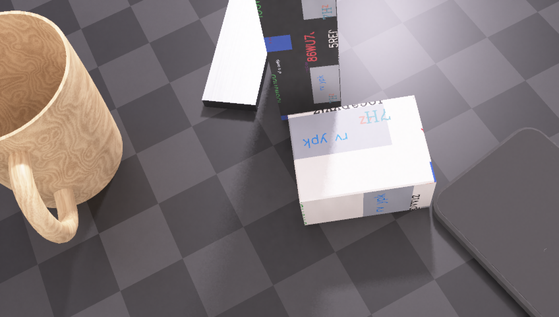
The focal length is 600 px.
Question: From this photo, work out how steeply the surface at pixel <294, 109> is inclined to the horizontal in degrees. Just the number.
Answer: 90

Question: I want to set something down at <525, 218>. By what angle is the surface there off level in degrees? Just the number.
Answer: 0

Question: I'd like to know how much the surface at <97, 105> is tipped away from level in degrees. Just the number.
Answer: 87

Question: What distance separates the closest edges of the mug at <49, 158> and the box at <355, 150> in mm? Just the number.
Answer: 99

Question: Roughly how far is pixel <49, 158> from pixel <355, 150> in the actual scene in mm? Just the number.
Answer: 151

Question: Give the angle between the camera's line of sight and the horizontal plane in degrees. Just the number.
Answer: 62

